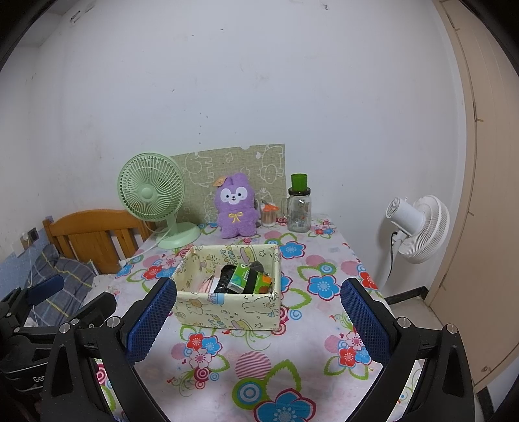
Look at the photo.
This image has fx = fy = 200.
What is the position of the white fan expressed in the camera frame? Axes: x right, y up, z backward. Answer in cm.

63.5, 0.2, -57.8

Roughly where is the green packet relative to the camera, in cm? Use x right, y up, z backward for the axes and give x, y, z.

0.5, -11.3, -36.8

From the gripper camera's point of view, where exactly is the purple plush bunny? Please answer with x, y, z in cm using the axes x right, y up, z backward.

-6.2, 2.1, -64.7

